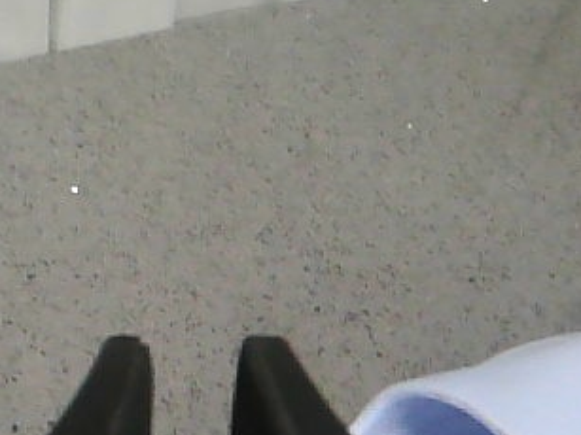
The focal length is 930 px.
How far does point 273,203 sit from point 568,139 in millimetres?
228

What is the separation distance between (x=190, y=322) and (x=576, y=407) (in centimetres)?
17.3

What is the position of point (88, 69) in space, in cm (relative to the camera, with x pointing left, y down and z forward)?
(12.1, -8.9, 54.7)

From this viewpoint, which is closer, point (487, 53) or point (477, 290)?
point (477, 290)

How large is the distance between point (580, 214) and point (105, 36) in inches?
12.00

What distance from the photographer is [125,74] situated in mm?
552

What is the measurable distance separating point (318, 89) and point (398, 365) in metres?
0.21

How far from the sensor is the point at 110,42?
571 millimetres

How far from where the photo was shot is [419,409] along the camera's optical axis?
34.5 centimetres

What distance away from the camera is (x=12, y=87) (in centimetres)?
51.6

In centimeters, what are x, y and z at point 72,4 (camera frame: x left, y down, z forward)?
(12.9, -12.6, 53.7)

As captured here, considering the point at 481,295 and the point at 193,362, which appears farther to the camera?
the point at 481,295

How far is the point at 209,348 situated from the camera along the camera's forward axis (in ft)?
1.39

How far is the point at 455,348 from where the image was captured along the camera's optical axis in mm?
467

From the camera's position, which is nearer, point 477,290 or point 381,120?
point 477,290

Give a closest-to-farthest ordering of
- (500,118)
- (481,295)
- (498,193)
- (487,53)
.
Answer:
1. (481,295)
2. (498,193)
3. (500,118)
4. (487,53)

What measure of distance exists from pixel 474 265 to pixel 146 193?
0.18 m

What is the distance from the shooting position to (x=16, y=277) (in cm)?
42.3

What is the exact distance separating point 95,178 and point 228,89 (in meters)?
0.12

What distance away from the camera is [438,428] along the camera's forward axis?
35.0cm

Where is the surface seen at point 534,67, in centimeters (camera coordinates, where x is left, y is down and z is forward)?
(-17.4, -10.8, 68.4)

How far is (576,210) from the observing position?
573 mm

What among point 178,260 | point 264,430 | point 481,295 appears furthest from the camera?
point 481,295
